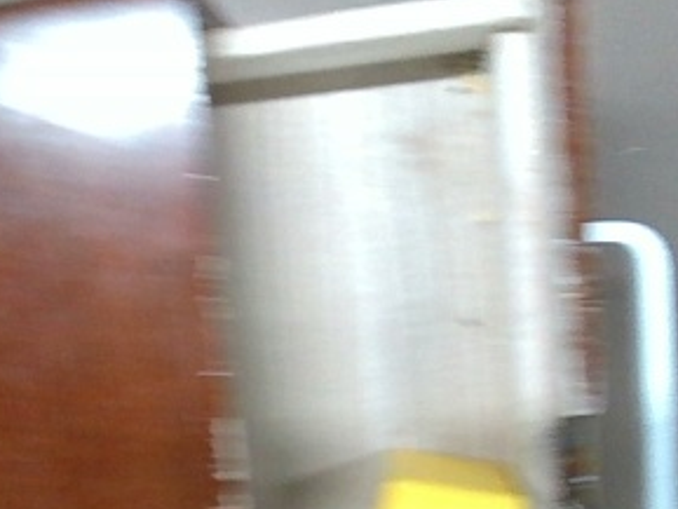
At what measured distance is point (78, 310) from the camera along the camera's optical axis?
289mm

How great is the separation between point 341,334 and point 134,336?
4.13 inches

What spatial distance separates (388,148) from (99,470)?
0.538 feet

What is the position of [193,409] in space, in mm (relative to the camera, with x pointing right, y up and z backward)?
(-47, -50, -289)

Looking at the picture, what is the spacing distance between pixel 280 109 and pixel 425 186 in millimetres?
63

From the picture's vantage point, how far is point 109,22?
28.5cm

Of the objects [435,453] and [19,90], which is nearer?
[19,90]

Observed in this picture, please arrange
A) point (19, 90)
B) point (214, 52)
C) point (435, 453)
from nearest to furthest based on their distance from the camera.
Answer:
point (19, 90) → point (214, 52) → point (435, 453)

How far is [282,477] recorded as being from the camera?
372 mm

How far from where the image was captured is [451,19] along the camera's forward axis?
31.8cm

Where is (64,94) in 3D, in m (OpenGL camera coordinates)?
(-0.087, 0.051, -0.287)

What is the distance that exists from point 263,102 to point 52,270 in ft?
0.375

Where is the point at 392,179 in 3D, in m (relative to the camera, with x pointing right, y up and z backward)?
(0.019, 0.028, -0.364)

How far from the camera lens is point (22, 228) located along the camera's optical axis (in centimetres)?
28.9

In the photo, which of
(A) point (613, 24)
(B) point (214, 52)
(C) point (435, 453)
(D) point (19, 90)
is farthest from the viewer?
(A) point (613, 24)

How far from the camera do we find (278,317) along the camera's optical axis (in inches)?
14.45

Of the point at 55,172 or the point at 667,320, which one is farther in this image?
the point at 667,320

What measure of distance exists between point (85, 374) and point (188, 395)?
1.39 inches

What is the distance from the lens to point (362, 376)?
0.370m

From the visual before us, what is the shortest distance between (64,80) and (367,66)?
11.7cm

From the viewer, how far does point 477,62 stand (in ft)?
1.152

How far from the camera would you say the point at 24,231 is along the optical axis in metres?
0.289
